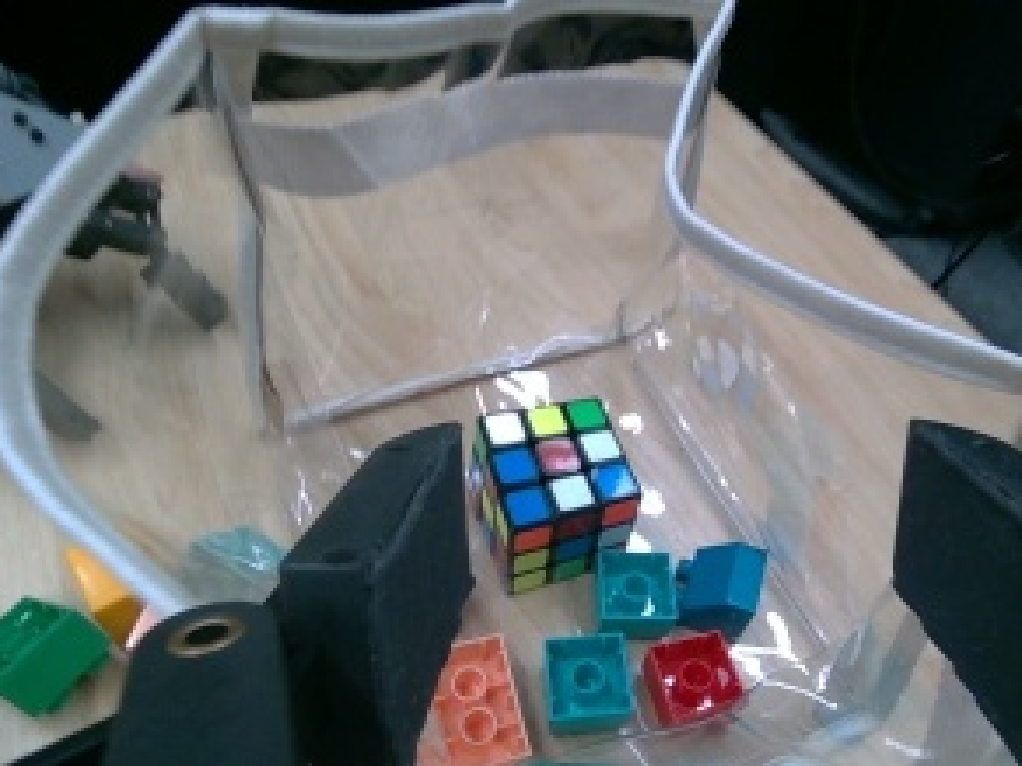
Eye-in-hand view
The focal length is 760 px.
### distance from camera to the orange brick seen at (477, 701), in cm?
27.9 cm

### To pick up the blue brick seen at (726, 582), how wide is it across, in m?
0.036 m

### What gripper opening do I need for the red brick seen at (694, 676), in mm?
36 mm

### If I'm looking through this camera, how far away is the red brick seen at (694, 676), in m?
0.300 m

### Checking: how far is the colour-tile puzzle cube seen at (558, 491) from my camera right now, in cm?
29.9 cm

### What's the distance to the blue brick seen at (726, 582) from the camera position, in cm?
31.8 cm

